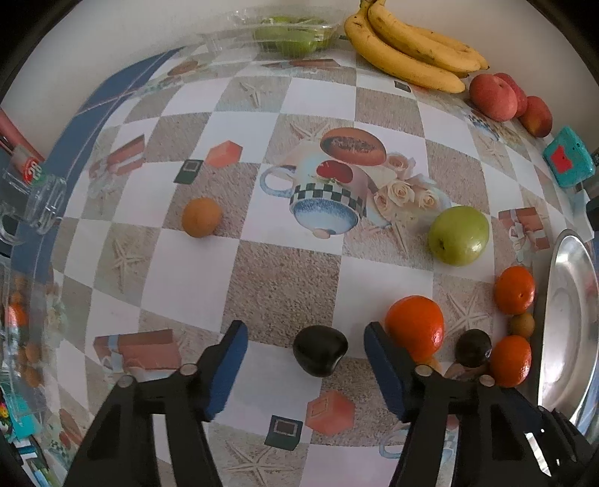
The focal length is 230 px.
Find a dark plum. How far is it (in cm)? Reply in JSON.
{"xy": [320, 350], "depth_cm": 11.1}
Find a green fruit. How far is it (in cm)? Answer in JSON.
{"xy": [459, 236], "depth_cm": 11.4}
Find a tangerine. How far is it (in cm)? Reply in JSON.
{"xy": [414, 330], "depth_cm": 10.2}
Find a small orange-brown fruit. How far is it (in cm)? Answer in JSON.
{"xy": [201, 217], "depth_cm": 13.0}
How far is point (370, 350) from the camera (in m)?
0.105
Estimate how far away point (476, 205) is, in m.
0.154
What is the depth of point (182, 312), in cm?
13.5
